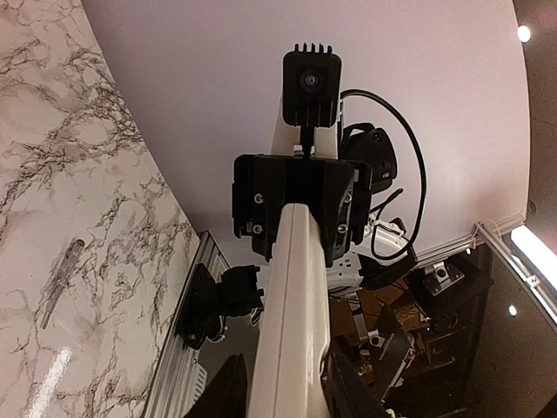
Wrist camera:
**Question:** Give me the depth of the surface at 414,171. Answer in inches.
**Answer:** 25.9 inches

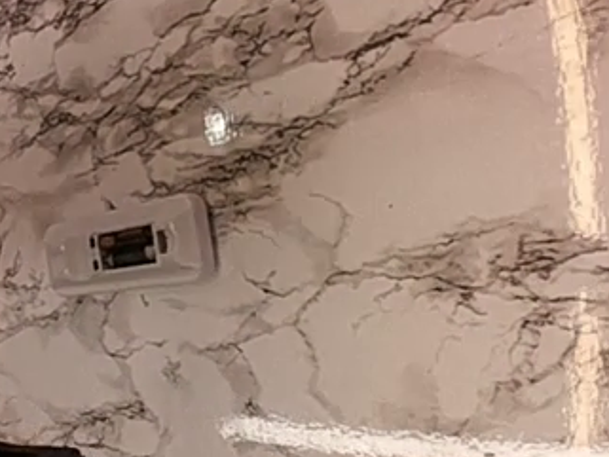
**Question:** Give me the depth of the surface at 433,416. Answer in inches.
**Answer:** 11.9 inches

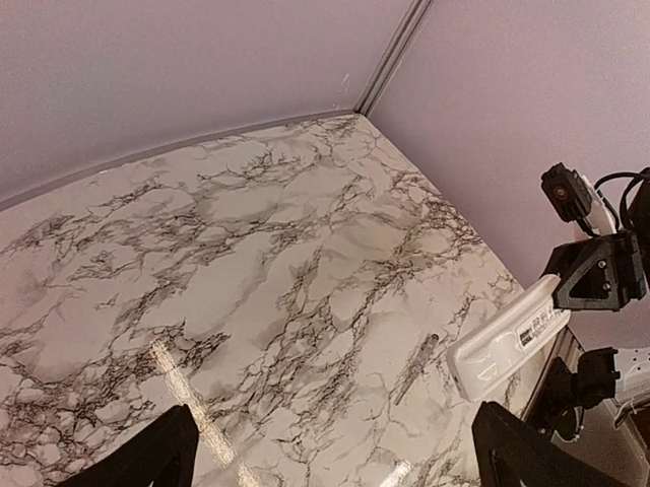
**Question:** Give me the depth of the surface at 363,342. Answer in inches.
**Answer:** 17.8 inches

